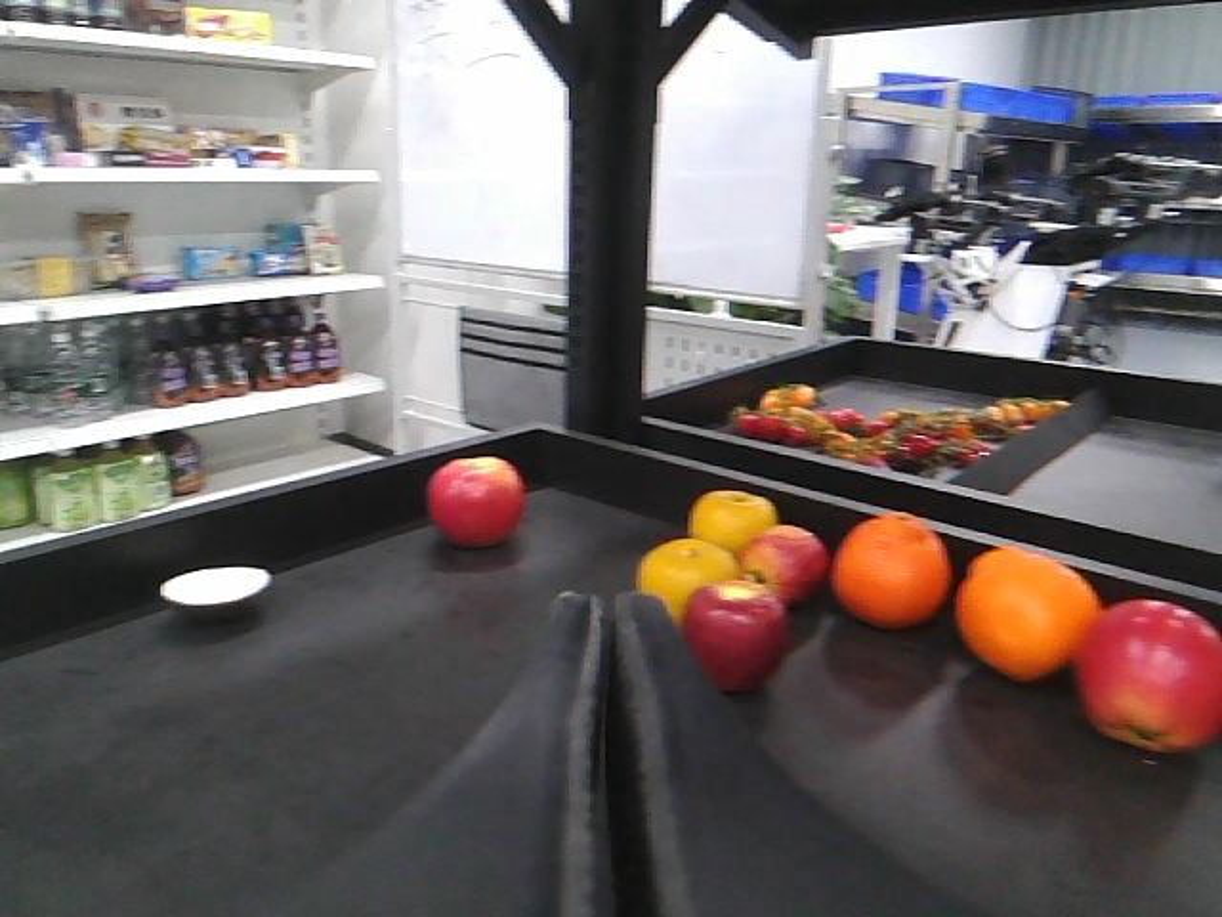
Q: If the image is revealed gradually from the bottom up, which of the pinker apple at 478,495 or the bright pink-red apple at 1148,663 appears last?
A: the pinker apple
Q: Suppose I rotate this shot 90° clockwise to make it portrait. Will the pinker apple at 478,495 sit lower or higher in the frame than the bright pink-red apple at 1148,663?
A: higher
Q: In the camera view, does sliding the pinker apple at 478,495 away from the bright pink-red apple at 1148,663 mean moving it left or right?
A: left
